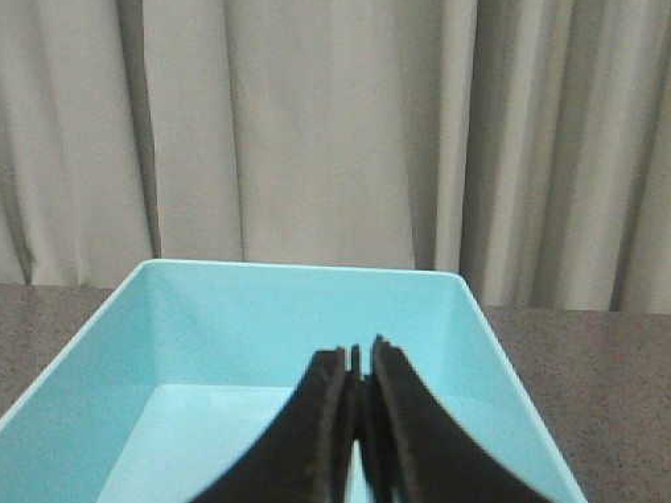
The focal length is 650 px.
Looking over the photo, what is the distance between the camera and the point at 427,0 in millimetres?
642

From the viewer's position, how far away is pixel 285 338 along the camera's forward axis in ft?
1.648

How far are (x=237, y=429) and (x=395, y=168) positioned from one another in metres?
0.327

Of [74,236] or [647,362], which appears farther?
[74,236]

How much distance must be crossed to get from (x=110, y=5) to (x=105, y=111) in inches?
3.88

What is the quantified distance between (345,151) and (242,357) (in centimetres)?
25.5

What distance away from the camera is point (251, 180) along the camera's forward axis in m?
0.690

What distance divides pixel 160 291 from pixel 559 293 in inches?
17.94

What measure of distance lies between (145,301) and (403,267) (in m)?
0.312

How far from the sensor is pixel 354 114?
649mm

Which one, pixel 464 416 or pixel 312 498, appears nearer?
pixel 312 498

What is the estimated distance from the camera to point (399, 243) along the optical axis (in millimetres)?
698

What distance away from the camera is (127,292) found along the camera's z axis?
44.4 centimetres

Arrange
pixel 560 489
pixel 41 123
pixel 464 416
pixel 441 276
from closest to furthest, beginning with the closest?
pixel 560 489
pixel 464 416
pixel 441 276
pixel 41 123

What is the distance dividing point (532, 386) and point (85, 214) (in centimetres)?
46.8

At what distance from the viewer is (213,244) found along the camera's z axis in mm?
690

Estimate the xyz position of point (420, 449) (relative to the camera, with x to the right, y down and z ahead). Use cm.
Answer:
(1.1, 2.5, 8.2)

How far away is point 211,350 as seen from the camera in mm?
505

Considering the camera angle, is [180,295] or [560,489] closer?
[560,489]

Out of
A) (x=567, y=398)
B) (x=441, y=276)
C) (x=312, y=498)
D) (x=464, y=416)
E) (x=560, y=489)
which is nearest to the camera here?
(x=312, y=498)

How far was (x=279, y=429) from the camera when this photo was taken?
0.294ft

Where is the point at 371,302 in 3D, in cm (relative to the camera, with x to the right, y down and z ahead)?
(2.8, 3.9, 49.5)

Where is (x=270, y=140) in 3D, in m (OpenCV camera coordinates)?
(-0.068, -0.116, 0.677)
